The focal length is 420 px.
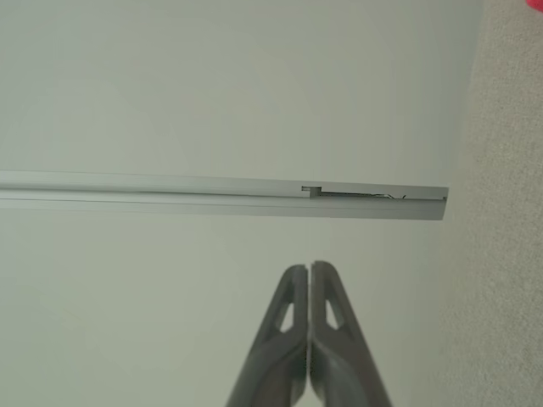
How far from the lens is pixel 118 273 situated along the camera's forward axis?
0.804 meters

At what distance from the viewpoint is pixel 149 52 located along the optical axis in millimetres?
671

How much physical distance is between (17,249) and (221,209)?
15.48 inches

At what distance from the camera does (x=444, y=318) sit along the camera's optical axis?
13.38 inches

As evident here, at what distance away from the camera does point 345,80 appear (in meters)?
0.654

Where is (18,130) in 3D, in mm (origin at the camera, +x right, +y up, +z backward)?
(-418, 120, -727)

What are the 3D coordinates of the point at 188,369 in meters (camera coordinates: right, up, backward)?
(-0.174, -0.349, -0.866)

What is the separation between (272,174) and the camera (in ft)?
2.343

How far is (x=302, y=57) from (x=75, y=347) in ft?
2.373

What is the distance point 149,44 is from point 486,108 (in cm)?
52.7

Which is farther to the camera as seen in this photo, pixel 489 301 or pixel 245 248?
pixel 245 248

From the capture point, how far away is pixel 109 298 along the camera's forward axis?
82.3 centimetres

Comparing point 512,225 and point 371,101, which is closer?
point 512,225

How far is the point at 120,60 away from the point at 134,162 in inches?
6.29

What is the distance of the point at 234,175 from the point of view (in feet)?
2.369

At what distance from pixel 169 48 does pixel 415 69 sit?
0.376 meters

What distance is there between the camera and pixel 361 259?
751mm

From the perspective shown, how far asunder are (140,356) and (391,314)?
522mm

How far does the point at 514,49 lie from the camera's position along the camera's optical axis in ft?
0.871

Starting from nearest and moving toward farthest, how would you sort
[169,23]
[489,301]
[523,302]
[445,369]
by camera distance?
1. [523,302]
2. [489,301]
3. [445,369]
4. [169,23]

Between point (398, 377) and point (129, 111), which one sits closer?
point (129, 111)

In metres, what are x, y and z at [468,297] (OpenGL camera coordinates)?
(0.145, -0.069, -0.293)

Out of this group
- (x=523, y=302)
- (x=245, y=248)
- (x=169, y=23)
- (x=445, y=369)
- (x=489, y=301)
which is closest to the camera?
(x=523, y=302)
